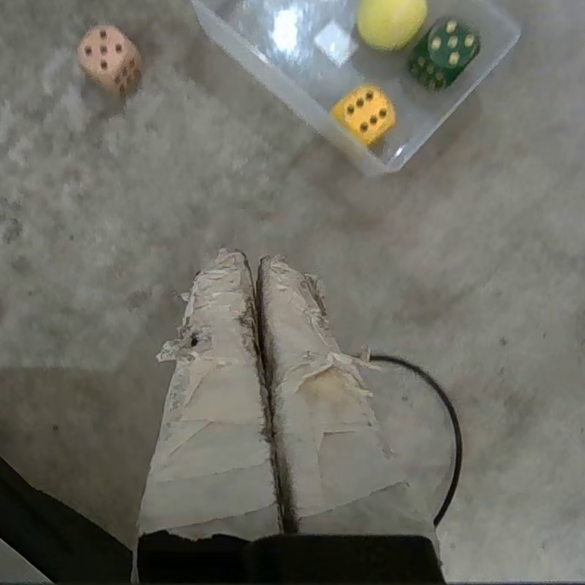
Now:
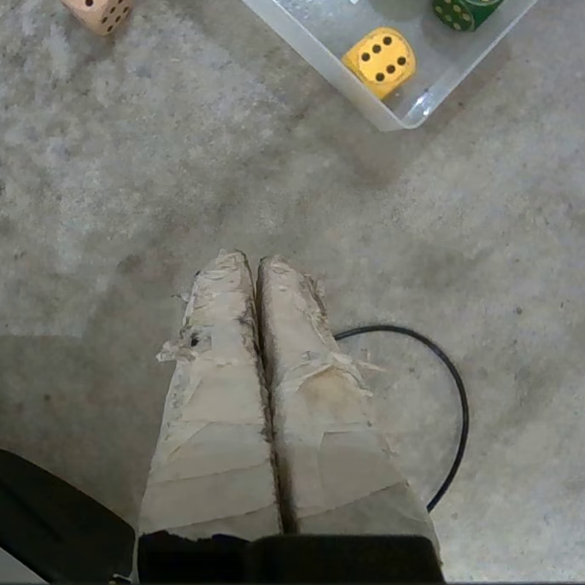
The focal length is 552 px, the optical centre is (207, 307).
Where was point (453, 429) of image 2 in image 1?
[448, 457]
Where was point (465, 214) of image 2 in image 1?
[448, 251]
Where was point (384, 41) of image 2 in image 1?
[367, 96]
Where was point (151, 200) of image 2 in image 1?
[157, 240]
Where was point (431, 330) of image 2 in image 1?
[422, 360]
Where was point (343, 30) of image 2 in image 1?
[330, 88]
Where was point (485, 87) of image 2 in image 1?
[460, 137]
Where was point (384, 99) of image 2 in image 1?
[369, 147]
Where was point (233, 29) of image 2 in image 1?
[232, 88]
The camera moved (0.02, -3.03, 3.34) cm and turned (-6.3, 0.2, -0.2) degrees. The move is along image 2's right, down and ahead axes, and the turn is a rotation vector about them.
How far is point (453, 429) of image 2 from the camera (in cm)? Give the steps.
In image 1: (448, 457)
Lens distortion: small
Without the rotation = (448, 457) rotated by (6.3, -0.2, 0.2) degrees = (440, 394)
Shift in y = 394 - 429 = -35 px
Pixels from centre = 394 - 307 = 87 px
Depth = (focal length · move down - pixels from centre · move ahead) / shift = (552 · (-3.03) - 87 · 3.34) / (-35) = (-1672.56 - 290.58) / (-35) = -1963.14 / (-35) = 56.1 cm
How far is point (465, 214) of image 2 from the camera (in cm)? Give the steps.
In image 1: (448, 251)
Lens distortion: small
Without the rotation = (448, 251) rotated by (6.3, -0.2, 0.2) degrees = (450, 190)
Shift in y = 190 - 214 = -24 px
Pixels from centre = 190 - 307 = -117 px
Depth = (focal length · move down - pixels from centre · move ahead) / shift = (552 · (-3.03) - (-117) · 3.34) / (-24) = (-1672.56 - (-390.78)) / (-24) = -1281.78 / (-24) = 53.4 cm
